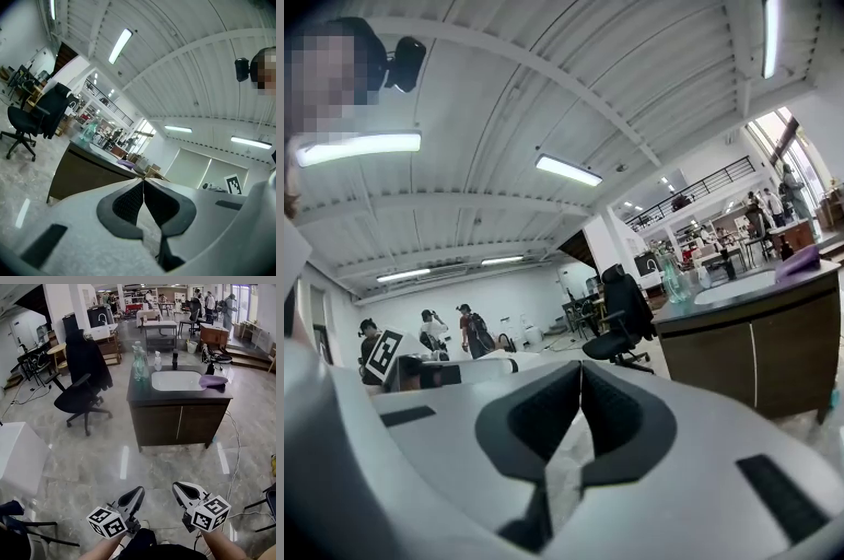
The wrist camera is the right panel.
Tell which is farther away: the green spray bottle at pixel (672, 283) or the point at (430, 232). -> The point at (430, 232)
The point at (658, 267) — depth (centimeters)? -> 316.2 cm
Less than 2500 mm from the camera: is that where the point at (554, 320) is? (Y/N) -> N
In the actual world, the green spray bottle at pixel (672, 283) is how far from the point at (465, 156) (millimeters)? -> 2450 mm
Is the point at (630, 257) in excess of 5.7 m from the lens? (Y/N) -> N
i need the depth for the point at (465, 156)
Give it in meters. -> 1.565 m
